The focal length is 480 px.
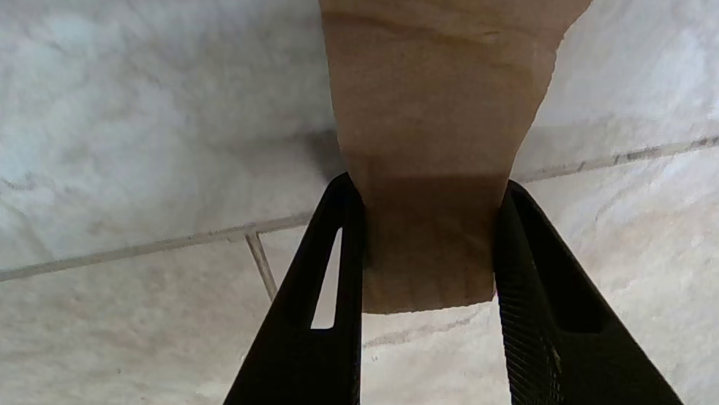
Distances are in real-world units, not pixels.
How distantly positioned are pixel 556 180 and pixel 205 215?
0.121 metres

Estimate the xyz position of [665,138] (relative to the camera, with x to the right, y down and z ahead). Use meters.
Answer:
(0.113, -0.023, 0.171)

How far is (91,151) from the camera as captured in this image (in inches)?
5.10

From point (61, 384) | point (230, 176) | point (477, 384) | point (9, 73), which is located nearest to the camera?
point (9, 73)

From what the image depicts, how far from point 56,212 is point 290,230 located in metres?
0.066

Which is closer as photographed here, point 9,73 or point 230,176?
point 9,73

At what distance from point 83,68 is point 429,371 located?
179mm

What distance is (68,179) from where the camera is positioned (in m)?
0.133

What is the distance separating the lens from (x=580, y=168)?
0.169 metres

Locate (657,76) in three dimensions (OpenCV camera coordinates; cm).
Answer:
(9.9, -4.2, 15.4)

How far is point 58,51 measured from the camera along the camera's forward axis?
0.115 meters

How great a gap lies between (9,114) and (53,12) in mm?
29

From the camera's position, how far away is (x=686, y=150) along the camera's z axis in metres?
0.176

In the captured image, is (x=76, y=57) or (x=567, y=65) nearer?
(x=76, y=57)

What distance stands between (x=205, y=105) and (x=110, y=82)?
2.2 cm

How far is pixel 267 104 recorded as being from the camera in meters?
0.130

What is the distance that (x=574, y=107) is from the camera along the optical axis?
0.505 ft

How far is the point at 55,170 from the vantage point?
13.1 centimetres

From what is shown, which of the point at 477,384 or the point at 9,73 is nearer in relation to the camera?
the point at 9,73

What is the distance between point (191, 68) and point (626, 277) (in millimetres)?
199

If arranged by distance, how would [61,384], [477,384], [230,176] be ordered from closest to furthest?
[230,176], [61,384], [477,384]

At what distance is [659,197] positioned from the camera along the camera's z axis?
187 mm

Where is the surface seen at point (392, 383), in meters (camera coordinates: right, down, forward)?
(0.015, 0.083, 0.217)
